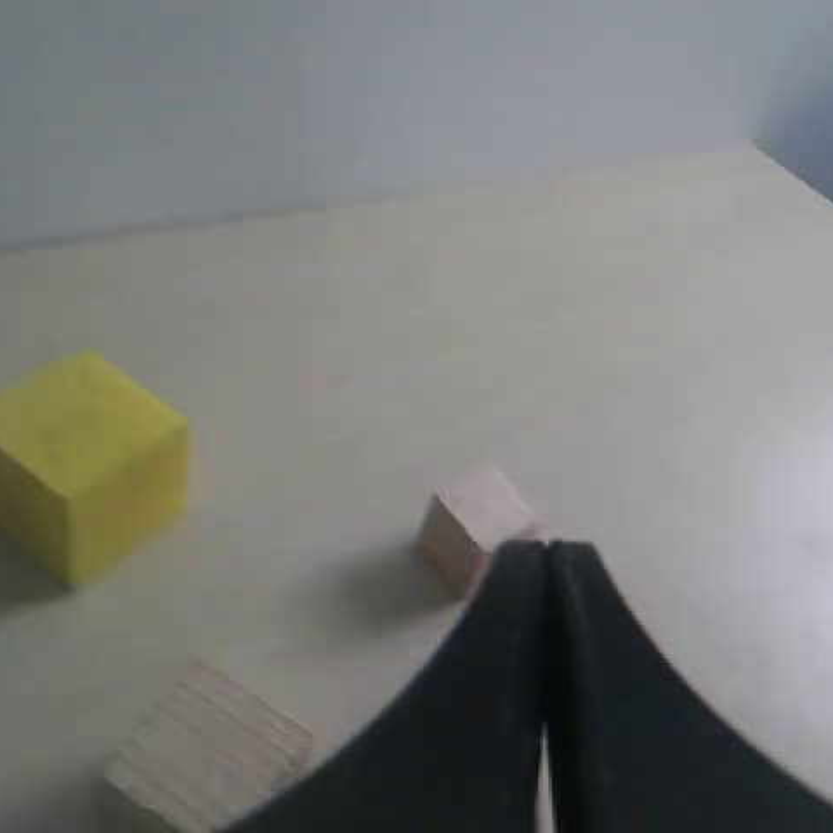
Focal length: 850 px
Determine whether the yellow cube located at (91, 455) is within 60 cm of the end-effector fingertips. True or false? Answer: true
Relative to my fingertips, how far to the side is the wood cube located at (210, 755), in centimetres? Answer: left by 11.3 cm
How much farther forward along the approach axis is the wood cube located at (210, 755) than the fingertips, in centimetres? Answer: about 12.4 cm
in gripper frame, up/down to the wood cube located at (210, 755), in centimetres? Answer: down by 14.6 cm
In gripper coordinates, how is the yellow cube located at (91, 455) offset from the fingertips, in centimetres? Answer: left by 18.1 cm, then down by 7.6 cm, then forward by 20.8 cm
